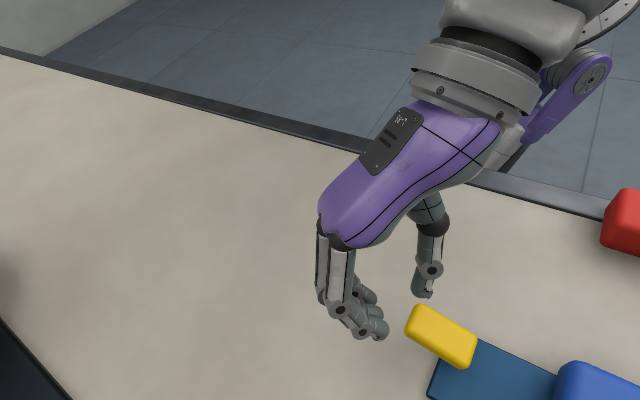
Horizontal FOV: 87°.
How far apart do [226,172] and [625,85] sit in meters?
2.148

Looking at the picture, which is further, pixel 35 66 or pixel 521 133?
pixel 35 66

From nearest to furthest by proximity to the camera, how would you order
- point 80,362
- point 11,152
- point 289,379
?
point 289,379 < point 80,362 < point 11,152

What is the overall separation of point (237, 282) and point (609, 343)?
43.1 cm

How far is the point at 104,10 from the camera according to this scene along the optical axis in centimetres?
389.3

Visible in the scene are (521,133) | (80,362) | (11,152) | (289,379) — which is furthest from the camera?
(11,152)

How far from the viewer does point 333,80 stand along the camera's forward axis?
2.261m

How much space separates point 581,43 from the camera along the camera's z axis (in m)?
0.584

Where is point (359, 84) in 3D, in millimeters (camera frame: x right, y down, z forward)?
(256, -750, 2177)

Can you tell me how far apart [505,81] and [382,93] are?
6.692ft

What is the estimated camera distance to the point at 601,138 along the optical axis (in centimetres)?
155.5

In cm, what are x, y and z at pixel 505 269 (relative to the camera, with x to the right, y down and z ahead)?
(22.7, 8.5, 41.0)

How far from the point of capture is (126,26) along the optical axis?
3.654m

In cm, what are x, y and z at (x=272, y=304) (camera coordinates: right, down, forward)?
(-6.2, 13.6, 43.8)

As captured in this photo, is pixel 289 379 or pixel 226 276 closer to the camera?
pixel 289 379

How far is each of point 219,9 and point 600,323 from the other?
3970mm

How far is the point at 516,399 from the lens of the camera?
32.3 centimetres

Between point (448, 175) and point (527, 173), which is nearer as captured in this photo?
point (448, 175)

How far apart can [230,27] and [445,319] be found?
342.0cm

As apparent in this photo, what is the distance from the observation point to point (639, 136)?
1.523 m

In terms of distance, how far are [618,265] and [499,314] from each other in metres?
0.153

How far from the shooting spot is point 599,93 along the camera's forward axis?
5.688ft

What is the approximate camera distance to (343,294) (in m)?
0.199
